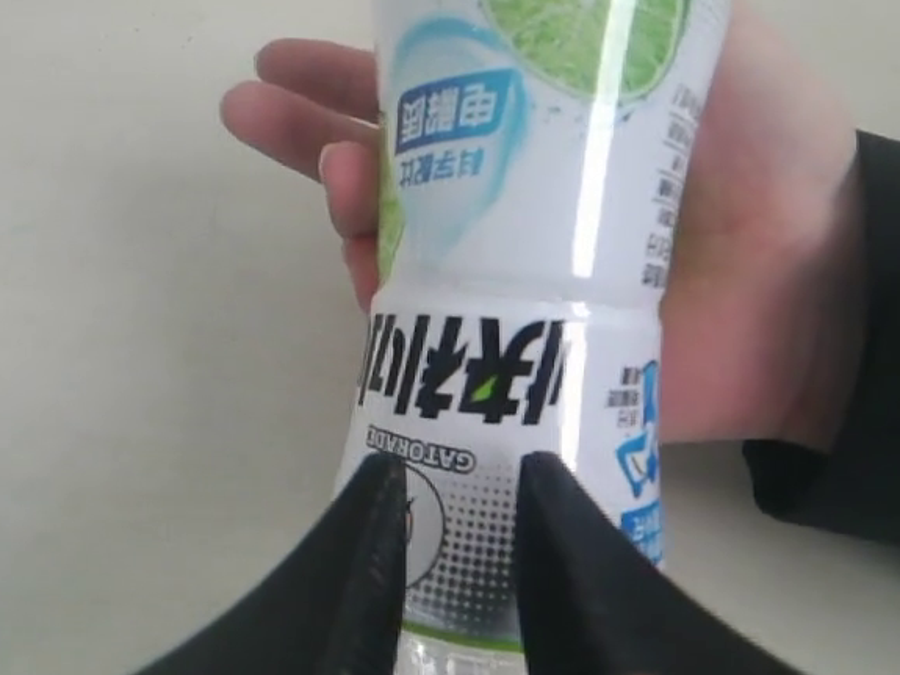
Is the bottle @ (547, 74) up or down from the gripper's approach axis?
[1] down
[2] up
2
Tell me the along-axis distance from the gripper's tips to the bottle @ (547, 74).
1.6 cm.
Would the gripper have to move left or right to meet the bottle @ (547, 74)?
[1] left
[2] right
2
